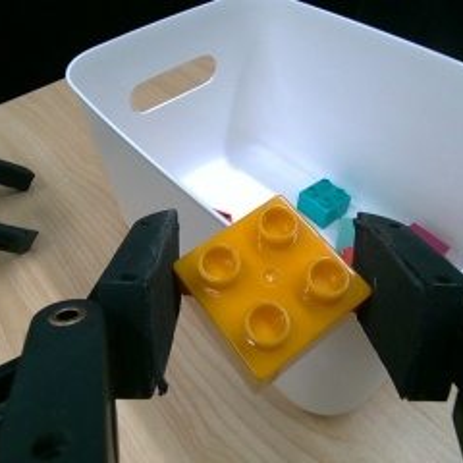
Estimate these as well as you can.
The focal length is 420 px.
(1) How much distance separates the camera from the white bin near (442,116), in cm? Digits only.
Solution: 26.8
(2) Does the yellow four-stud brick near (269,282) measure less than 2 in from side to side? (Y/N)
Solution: Y
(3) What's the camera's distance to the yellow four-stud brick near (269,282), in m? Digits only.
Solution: 0.095
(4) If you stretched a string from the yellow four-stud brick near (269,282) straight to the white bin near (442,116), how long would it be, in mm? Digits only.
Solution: 231
